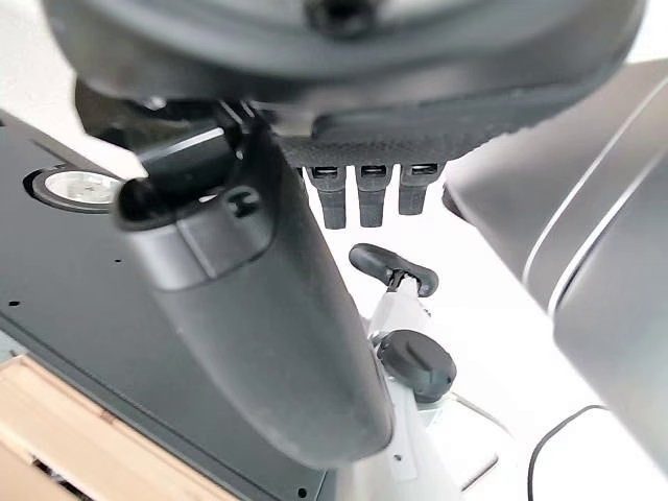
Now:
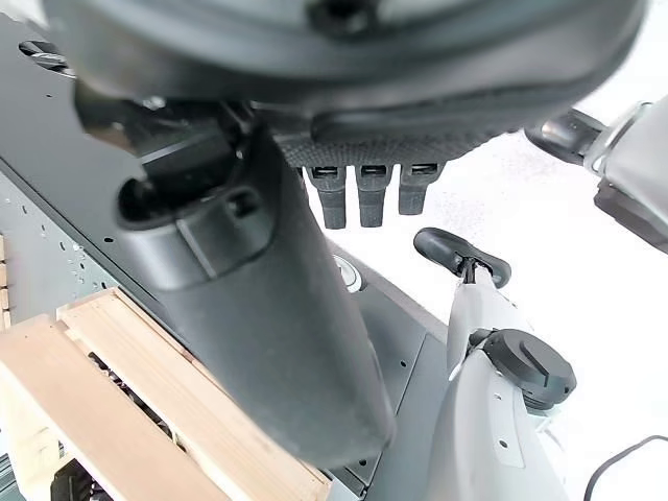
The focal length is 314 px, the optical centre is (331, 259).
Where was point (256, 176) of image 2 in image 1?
on the gripper
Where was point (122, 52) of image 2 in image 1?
on the gripper
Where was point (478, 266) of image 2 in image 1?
[406, 277]
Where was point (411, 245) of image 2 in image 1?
[348, 260]
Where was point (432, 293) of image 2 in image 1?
[370, 305]
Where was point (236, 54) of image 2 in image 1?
on the gripper
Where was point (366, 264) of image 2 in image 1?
hidden
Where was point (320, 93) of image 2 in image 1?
on the gripper
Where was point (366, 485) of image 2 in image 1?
out of view
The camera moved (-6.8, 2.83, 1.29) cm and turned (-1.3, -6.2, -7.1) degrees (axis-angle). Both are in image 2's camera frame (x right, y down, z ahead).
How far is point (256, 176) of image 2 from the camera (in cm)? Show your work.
Same point in image 1: it moves with the camera, so can't triangulate
Estimated depth ≈ 6.1 cm
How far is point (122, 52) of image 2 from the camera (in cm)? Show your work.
Same point in image 1: it moves with the camera, so can't triangulate
Estimated depth ≈ 4.5 cm
